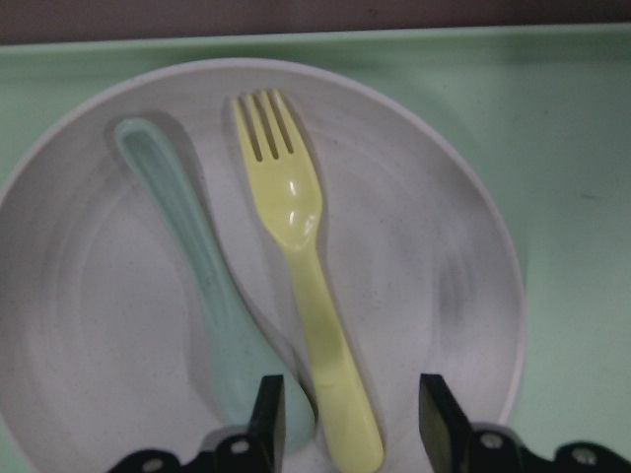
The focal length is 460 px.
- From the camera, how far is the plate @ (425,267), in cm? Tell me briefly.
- The plate @ (425,267) appears at a camera distance of 18.4 centimeters.
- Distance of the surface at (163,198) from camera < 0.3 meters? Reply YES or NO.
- YES
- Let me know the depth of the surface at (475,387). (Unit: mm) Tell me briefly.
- The depth of the surface at (475,387) is 181 millimeters.
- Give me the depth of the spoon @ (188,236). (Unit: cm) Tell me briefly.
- Relative to the camera, the spoon @ (188,236) sits at a depth of 17.9 centimeters.
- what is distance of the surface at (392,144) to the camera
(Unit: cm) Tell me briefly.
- The camera is separated from the surface at (392,144) by 16.7 centimeters.
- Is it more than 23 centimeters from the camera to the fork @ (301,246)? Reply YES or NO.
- NO
